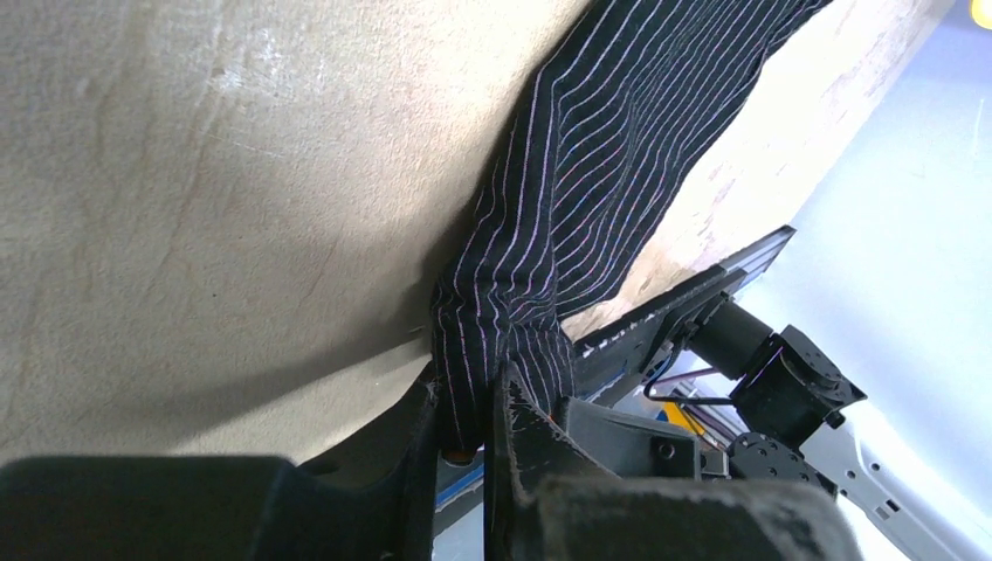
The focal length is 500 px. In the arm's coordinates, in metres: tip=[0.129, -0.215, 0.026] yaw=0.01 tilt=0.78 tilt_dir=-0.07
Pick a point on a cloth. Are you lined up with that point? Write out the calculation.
Cloth: at (642, 84)
Spot straight below the gripper: (427, 324)
Error right in the picture ≈ 0.080 m
Error up in the picture ≈ 0.054 m
Picture right, in the arm's axes = (cos(yaw), sin(yaw)) = (cos(0.01), sin(0.01)) = (1.000, 0.010)
Picture up, in the arm's axes = (-sin(yaw), cos(yaw)) = (-0.010, 1.000)
Move = error right × picture right + error up × picture up = 0.080 × (1.000, 0.010) + 0.054 × (-0.010, 1.000) = (0.079, 0.055) m
New position = tip + move = (0.129, -0.215) + (0.079, 0.055) = (0.208, -0.160) m
Distance to move = √(0.079² + 0.055²) = 0.096 m
Lined up (within 0.02 m)? 0.096 ≥ 0.02, so no
